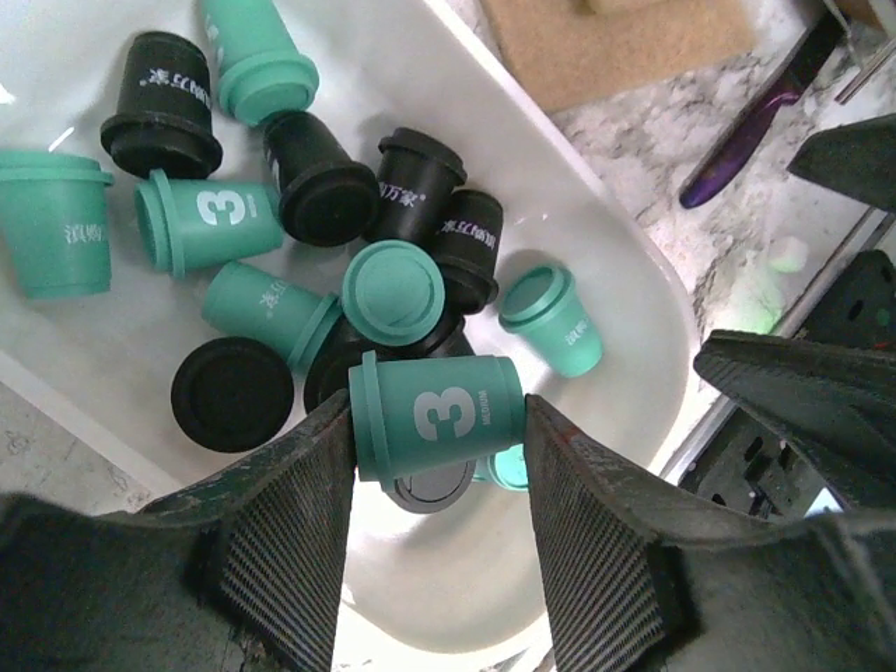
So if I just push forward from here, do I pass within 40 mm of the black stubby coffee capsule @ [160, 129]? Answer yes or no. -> no
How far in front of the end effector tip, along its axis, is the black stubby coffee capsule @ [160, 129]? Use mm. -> 75
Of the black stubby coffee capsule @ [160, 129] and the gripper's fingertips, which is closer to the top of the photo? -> the black stubby coffee capsule @ [160, 129]
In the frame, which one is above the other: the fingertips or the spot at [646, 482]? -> the fingertips
